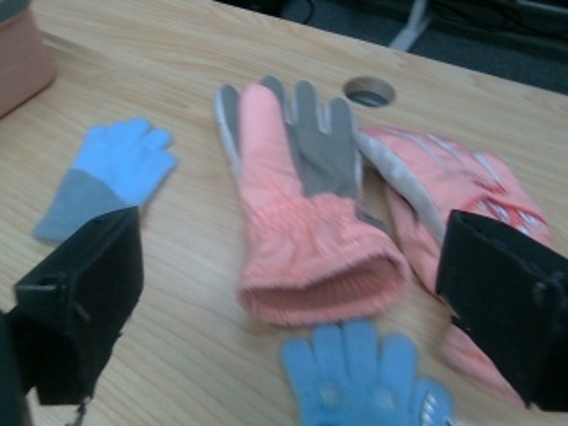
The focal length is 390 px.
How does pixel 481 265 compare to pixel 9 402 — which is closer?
pixel 9 402

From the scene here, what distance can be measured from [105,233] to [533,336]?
0.08m

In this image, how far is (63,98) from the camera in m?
0.35

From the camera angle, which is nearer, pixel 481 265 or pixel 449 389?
pixel 481 265

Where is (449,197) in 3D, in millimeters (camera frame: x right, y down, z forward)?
(97, -9, 236)

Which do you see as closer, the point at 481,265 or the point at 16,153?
the point at 481,265

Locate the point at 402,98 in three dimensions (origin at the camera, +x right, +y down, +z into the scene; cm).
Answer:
(11.1, -10.9, 37.7)

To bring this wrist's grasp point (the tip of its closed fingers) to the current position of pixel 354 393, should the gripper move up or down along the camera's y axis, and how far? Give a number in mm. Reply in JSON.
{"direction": "down", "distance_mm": 88}

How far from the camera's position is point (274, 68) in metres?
0.40

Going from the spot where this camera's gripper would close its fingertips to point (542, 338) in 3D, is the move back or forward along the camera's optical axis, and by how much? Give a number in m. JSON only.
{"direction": "back", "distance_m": 0.045}

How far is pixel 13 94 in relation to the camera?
0.33 m

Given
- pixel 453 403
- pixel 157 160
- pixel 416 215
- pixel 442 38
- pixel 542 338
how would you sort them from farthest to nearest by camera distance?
1. pixel 442 38
2. pixel 157 160
3. pixel 416 215
4. pixel 453 403
5. pixel 542 338

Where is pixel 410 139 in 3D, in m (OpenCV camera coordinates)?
(0.086, -0.050, 0.270)

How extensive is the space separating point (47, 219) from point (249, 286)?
0.529 ft

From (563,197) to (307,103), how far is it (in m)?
0.21

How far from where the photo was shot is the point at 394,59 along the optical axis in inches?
16.41

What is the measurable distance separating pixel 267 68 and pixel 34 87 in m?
0.23

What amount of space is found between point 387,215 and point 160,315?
174mm

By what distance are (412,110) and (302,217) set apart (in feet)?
0.64

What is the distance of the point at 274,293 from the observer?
0.714ft

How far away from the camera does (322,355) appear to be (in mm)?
218

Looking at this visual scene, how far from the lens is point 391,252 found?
0.693 ft

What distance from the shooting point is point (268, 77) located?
334 mm

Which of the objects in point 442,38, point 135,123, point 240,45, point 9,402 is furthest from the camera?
point 442,38

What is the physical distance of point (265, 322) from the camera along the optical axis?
9.28 inches

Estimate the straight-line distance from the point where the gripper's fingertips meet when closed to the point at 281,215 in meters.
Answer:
0.12

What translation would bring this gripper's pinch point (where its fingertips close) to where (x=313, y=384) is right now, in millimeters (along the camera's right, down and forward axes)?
(16, 86, 96)
